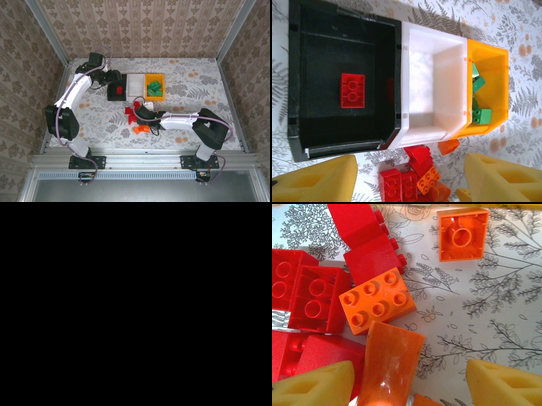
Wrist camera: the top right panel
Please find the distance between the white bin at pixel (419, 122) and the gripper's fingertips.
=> 22.3 cm.
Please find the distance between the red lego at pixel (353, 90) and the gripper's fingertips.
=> 17.0 cm.
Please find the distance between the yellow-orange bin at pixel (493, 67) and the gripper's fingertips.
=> 32.5 cm.
